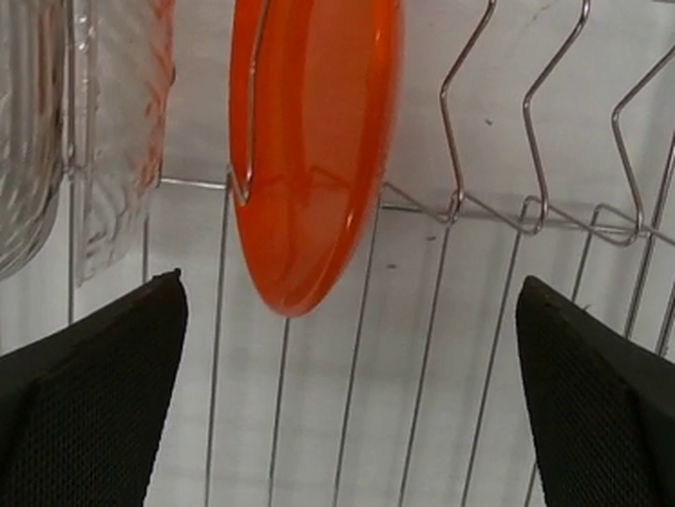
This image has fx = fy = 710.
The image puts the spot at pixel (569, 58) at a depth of 29.0cm.
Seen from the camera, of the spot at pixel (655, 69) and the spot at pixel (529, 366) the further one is the spot at pixel (655, 69).
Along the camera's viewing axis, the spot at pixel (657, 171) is 30.7cm out.
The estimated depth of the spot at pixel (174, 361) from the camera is 14.5cm.
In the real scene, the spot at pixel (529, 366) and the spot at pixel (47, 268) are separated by 25.1cm, point to point.
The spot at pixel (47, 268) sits 32.3cm from the camera.
